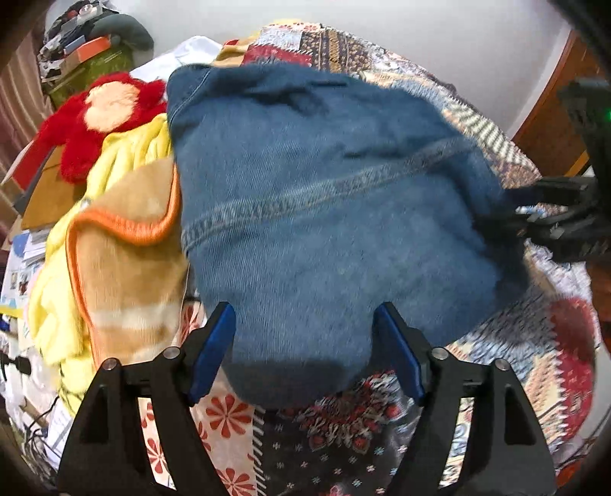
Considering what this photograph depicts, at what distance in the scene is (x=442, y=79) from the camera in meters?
1.17

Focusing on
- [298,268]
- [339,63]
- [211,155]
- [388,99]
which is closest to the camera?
[298,268]

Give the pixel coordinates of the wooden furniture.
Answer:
(550, 126)

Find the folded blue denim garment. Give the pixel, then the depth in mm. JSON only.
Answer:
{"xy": [336, 214], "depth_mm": 132}

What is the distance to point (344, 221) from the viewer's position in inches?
5.12

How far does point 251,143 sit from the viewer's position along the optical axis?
0.494 feet

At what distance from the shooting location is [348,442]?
0.418 ft

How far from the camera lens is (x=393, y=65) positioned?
486 mm

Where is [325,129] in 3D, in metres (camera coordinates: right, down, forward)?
(0.014, -0.089, 0.163)

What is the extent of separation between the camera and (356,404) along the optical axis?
0.14 meters

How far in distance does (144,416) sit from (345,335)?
20.3 cm

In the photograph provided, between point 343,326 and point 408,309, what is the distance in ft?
0.12

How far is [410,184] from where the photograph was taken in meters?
0.14

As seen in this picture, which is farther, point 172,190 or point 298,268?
point 172,190

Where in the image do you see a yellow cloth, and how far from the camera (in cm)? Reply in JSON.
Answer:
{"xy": [126, 157], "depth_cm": 16.3}

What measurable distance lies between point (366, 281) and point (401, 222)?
0.143 ft

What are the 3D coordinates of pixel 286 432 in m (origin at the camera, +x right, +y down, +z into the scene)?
(-0.015, 0.144, 0.138)

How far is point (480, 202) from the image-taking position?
5.03 inches

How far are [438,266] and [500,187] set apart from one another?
0.287 feet

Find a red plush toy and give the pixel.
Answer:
(99, 118)

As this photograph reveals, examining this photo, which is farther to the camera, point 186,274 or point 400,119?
point 186,274
